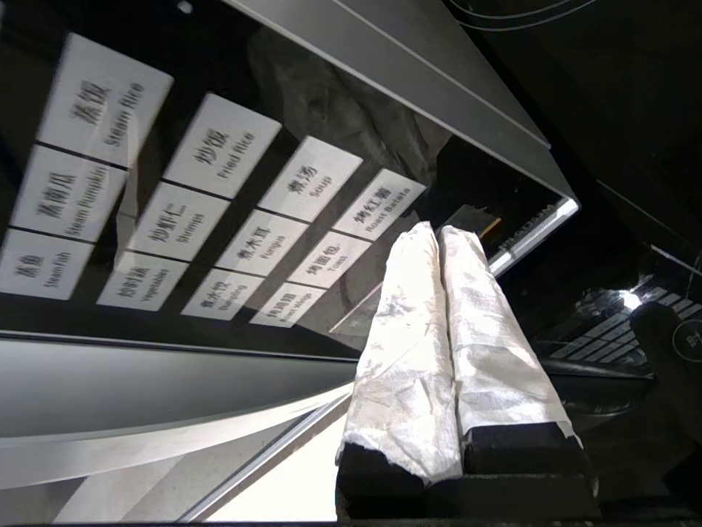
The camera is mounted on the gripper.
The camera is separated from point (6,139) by 9 centimeters.
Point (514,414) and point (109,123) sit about 9 centimeters from each other.
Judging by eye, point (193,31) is 8 centimeters from the camera.
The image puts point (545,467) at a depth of 7 centimeters.
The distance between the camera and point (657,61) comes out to 15 centimeters.
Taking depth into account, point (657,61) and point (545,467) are 15 centimeters apart.
